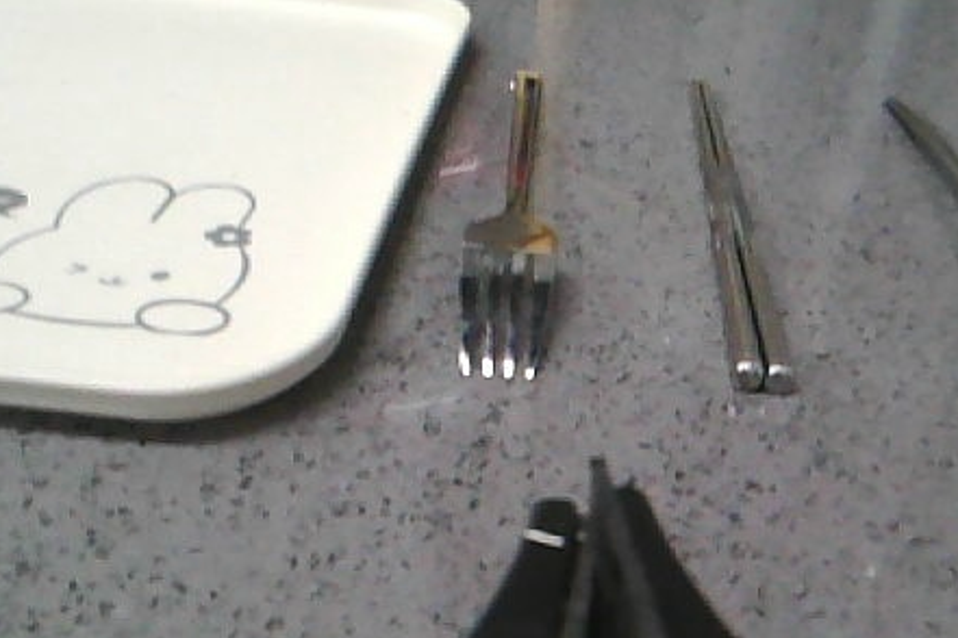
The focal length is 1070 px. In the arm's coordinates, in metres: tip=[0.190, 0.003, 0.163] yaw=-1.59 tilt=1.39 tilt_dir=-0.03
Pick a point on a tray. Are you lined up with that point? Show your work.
Tray: pixel (150, 148)
Spot straight below the gripper: below the picture
Offset right in the picture ~ -0.127 m
Offset up in the picture ~ 0.209 m
Picture right, in the arm's axes = (cos(yaw), sin(yaw)) = (cos(-1.59), sin(-1.59)) = (-0.019, -1.000)
Picture up, in the arm's axes = (-sin(yaw), cos(yaw)) = (1.000, -0.019)
Move = offset right * picture right + offset up * picture up = -0.127 * (-0.019, -1.000) + 0.209 * (1.000, -0.019) = (0.211, 0.123) m
Goal = tip + move = (0.190, 0.003) + (0.211, 0.123) = (0.401, 0.126) m
Distance to move = sqrt(0.211**2 + 0.123**2) = 0.244 m
Lined up (within 0.02 m)? 0.244 >= 0.02, so no
